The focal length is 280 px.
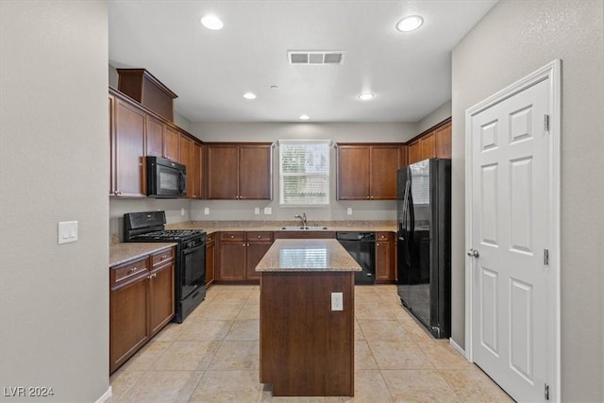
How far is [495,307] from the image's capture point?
207 centimetres

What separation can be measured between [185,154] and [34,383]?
128 inches

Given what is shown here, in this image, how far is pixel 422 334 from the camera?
2891 mm

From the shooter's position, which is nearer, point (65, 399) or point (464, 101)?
point (65, 399)

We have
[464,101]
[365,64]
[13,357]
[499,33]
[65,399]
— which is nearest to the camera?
[13,357]

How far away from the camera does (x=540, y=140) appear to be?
1.67m

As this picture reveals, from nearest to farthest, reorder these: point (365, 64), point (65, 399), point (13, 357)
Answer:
point (13, 357), point (65, 399), point (365, 64)

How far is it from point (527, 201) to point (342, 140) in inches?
144

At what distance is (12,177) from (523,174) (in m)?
2.84

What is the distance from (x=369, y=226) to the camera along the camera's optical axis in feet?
16.7

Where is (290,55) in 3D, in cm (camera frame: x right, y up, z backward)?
(-12, 144, -272)

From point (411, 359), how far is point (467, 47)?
2.76 metres

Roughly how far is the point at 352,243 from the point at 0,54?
419 cm

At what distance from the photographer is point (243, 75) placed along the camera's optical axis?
3182 mm

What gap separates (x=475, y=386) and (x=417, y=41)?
2.87m

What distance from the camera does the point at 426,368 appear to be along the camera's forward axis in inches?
89.7

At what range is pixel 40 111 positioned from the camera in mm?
1421

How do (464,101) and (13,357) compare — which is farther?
(464,101)

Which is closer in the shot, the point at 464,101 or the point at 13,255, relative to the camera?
the point at 13,255

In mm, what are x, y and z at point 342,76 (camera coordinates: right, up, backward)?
(469, 1455, -3232)

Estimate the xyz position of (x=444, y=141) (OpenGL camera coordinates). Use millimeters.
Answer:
(1862, 787, -3604)

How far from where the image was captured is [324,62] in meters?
2.89

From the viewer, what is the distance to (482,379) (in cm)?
212
